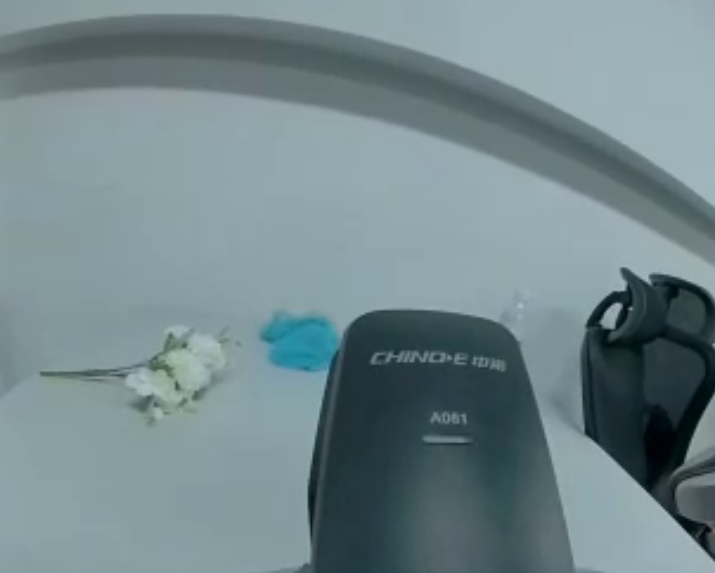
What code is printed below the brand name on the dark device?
The code A061
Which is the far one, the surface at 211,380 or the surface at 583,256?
surface at 583,256
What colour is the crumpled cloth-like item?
It is bright blue.
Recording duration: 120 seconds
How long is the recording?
120 seconds
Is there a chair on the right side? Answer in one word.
Yes
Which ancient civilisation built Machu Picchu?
Machu Picchu was built by the Inca.
